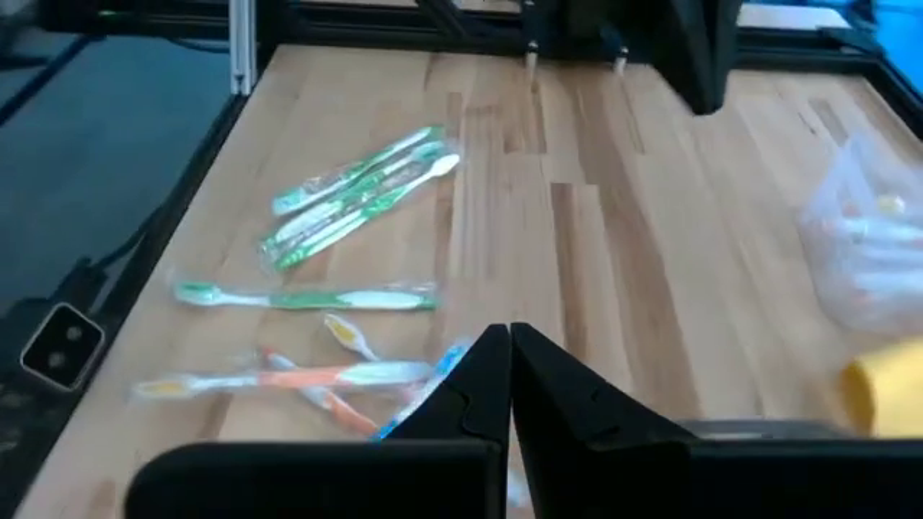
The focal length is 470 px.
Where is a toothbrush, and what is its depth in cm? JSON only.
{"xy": [204, 294], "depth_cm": 33.3}
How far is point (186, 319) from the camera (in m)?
0.331
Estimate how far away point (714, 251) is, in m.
0.393
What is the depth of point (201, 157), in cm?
43.6
